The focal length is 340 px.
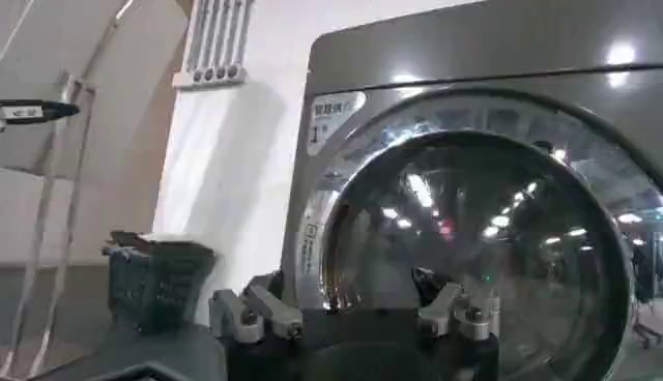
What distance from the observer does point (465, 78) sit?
586 mm

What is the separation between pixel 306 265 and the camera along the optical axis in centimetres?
65.3

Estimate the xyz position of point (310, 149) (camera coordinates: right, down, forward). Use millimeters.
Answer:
(-53, -99, 712)

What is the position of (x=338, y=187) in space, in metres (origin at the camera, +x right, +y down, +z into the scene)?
(0.005, -0.017, 0.641)

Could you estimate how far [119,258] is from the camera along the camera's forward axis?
1501mm

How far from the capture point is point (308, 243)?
25.75 inches

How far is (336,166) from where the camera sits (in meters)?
0.648

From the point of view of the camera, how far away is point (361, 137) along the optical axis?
63.8 cm

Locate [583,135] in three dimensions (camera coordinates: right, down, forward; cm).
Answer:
(35.0, -8.8, 47.9)

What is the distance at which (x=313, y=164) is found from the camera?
70.8cm

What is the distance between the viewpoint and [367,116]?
659 millimetres

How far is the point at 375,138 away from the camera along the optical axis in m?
0.624
